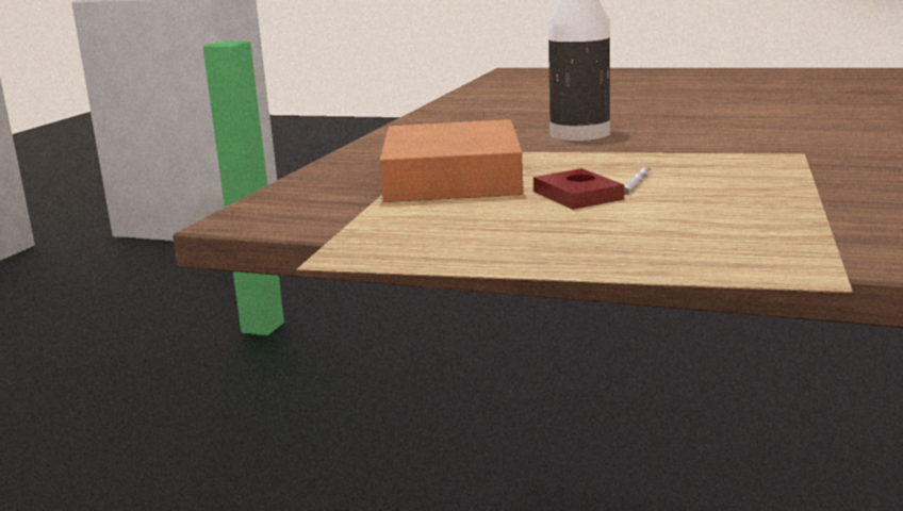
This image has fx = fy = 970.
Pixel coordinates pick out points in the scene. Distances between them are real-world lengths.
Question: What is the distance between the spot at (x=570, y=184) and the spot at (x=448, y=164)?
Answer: 0.101m

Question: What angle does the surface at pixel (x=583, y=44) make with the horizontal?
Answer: 89 deg

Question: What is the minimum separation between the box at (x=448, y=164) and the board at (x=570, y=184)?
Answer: 0.009m

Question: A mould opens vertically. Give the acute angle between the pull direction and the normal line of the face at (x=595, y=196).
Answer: 90 deg

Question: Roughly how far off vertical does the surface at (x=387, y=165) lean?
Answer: 1 deg

